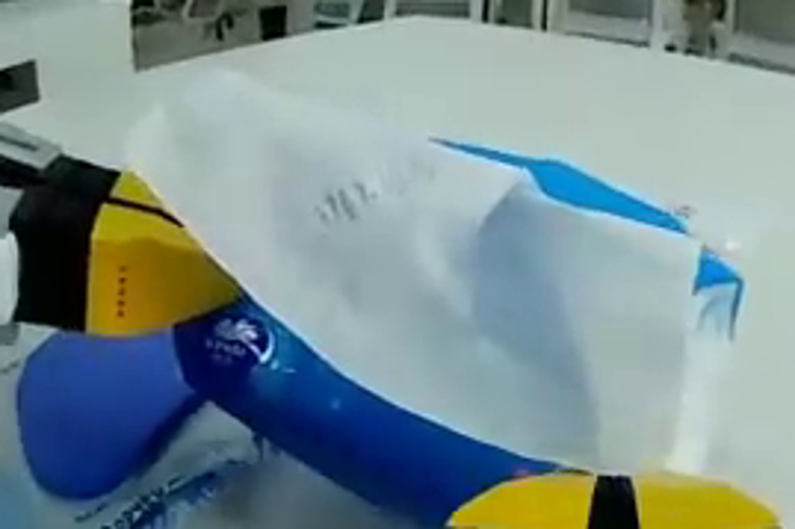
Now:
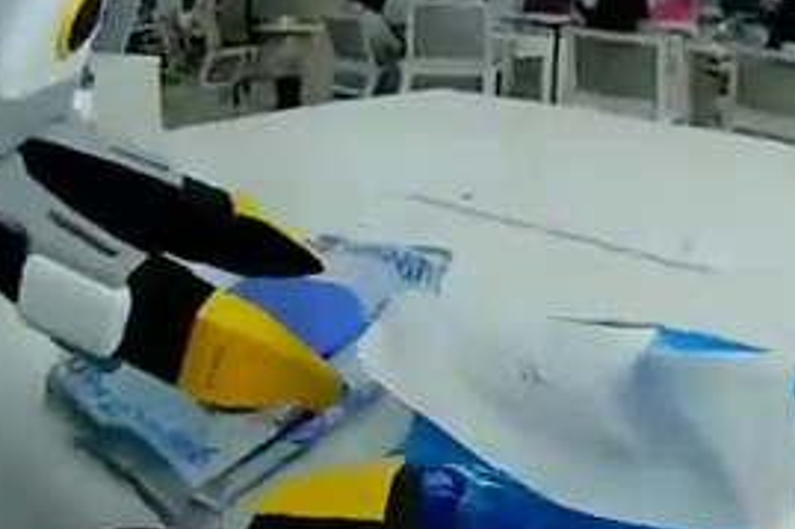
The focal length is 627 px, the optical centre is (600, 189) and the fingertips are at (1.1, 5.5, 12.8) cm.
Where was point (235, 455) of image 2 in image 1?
out of view
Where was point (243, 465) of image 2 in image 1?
out of view
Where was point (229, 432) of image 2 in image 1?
out of view
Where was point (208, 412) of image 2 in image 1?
[43, 499]
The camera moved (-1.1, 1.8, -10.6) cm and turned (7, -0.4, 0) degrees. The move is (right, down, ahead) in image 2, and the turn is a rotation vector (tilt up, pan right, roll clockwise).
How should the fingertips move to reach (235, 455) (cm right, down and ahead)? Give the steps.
Match in image 1: out of view, so can't triangulate
Estimated depth ≈ 18.8 cm
Right of the camera ≈ -13.6 cm
Down from the camera ≈ 9.9 cm
Offset = (right, down, depth) - fingertips = (-13.6, 9.9, 18.8) - (1.1, 5.5, 12.8) = (-14.7, 4.4, 6.0) cm
Between the fingers? no
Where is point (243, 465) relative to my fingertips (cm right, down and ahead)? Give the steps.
Match in image 1: out of view, so can't triangulate
Estimated depth ≈ 18.9 cm
Right of the camera ≈ -13.3 cm
Down from the camera ≈ 10.3 cm
Offset = (right, down, depth) - fingertips = (-13.3, 10.3, 18.9) - (1.1, 5.5, 12.8) = (-14.4, 4.8, 6.1) cm
Between the fingers? no
